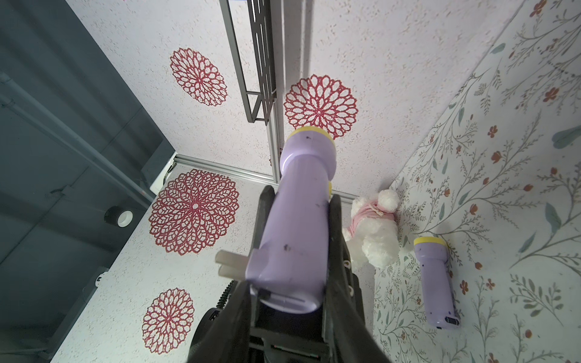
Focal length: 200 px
With 8 cm more along my pointing direction, would I still be short of the lilac flashlight at 430,247? Format: JSON
=> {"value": true}
The gripper needs to line up with the lilac flashlight at 430,247; what side-to-side move does that take (cm)? Format: JSON Use signs: + is right.
=> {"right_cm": 23.4}
Measure the sideways offset of the white plush toy from the jaws. In cm, please. Format: JSON Count right as positive.
=> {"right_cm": 18.3}
What is the depth gap between the gripper fingertips and the white plush toy, along the approach direction only (cm)? Format: JSON
=> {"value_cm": 29.5}
